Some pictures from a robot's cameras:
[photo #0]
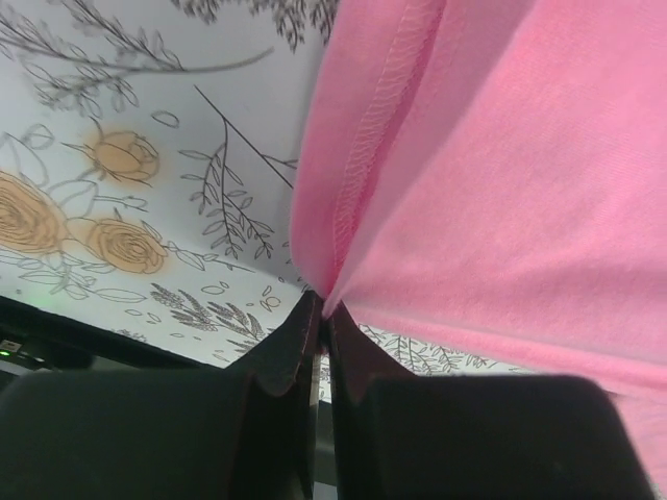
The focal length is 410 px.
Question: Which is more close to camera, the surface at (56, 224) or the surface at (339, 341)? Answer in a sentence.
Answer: In the depth comparison of the surface at (56, 224) and the surface at (339, 341), the closer one is the surface at (339, 341).

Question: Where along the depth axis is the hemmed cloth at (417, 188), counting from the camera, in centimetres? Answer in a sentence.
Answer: The camera is separated from the hemmed cloth at (417, 188) by 11.4 cm.

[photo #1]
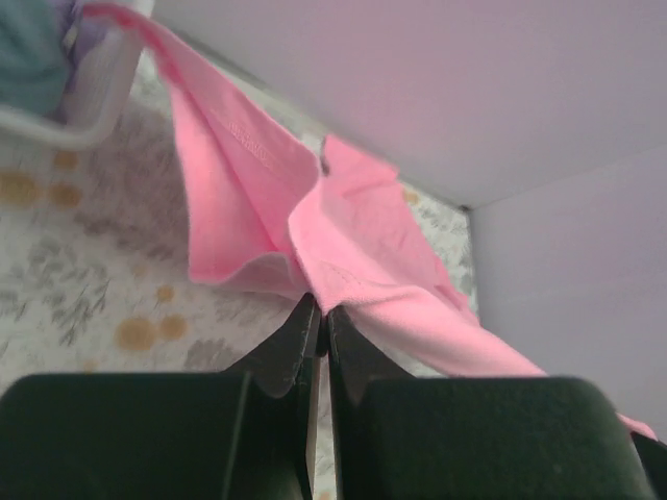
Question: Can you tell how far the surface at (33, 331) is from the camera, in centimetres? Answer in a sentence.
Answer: Seen from the camera, the surface at (33, 331) lies at a depth of 36.3 cm.

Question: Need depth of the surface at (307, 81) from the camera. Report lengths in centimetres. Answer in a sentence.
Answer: In camera coordinates, the surface at (307, 81) has a depth of 64.5 cm.

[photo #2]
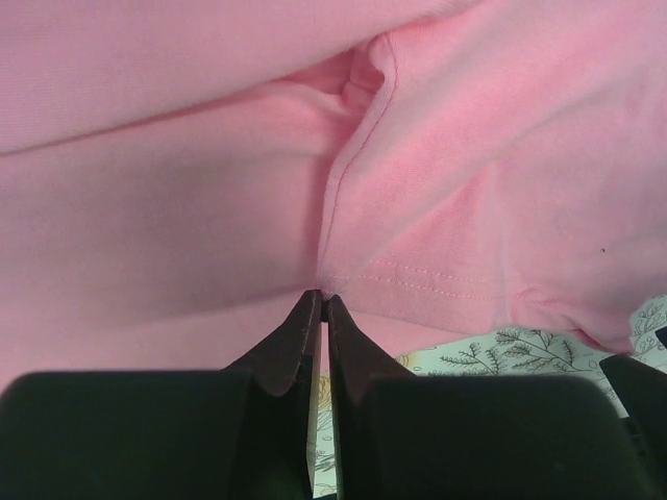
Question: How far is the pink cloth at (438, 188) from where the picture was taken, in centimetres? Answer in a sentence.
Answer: Measured from the camera, the pink cloth at (438, 188) is 14.1 cm away.

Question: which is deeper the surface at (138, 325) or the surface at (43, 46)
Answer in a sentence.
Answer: Looking at the surface at (138, 325) and the surface at (43, 46), the one further back is the surface at (138, 325).

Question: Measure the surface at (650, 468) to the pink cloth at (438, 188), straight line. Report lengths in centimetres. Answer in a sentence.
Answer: The vector from the surface at (650, 468) to the pink cloth at (438, 188) has a length of 14.7 cm.

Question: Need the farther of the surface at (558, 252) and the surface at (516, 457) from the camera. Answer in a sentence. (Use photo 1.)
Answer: From the camera's viewpoint, the farther of the surface at (558, 252) and the surface at (516, 457) is the surface at (558, 252).

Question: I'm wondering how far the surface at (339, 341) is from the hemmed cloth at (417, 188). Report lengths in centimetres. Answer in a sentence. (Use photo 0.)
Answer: The distance separating the hemmed cloth at (417, 188) and the surface at (339, 341) is roughly 4.8 cm.

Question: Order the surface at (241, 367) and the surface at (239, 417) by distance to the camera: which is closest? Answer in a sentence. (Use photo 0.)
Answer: Looking at the surface at (241, 367) and the surface at (239, 417), the camera sits closer to the surface at (239, 417).

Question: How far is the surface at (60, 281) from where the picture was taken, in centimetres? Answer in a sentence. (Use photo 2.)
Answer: The surface at (60, 281) is at a depth of 13.6 cm.

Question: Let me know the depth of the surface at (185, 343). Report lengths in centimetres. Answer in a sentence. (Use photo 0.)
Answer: The surface at (185, 343) is at a depth of 18.7 cm.

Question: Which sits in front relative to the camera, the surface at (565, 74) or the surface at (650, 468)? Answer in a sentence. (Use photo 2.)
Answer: Measured from the camera, the closer of the surface at (565, 74) and the surface at (650, 468) is the surface at (565, 74).

